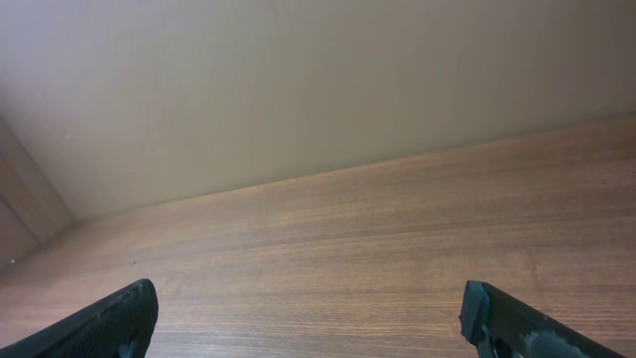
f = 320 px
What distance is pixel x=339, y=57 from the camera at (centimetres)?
56.6 centimetres.
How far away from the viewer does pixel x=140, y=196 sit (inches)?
33.9 inches.
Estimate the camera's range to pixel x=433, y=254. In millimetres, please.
365 millimetres.
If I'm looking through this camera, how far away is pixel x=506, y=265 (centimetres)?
32.0 centimetres.
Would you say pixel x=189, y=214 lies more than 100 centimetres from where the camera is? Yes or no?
No.
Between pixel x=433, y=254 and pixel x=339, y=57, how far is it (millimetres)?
371 millimetres.
